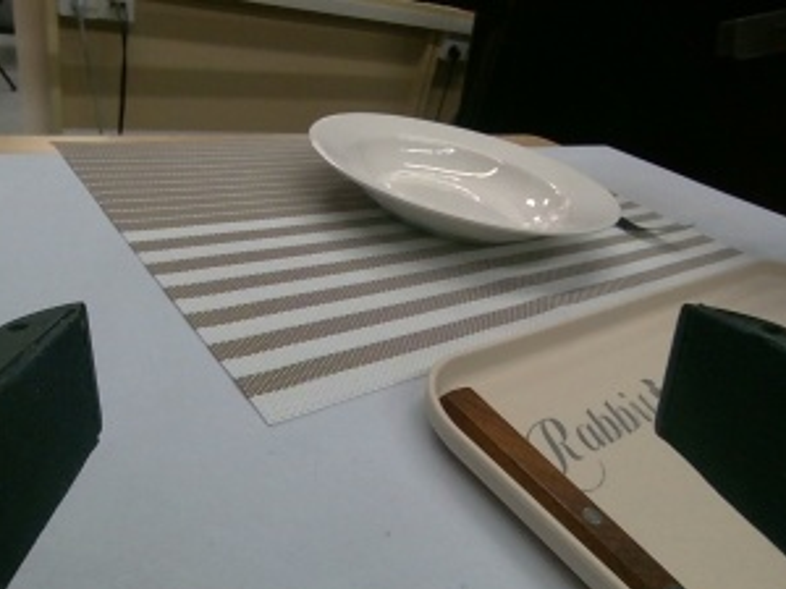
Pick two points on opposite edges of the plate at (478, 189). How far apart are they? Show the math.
True size: about 19.0 cm
Edges: (316, 147), (614, 222)
Size in the image = sqrt((614 - 316)^2 + (222 - 147)^2) = 307 px
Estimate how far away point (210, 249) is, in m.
0.297
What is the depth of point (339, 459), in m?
0.191
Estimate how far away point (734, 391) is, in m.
0.085
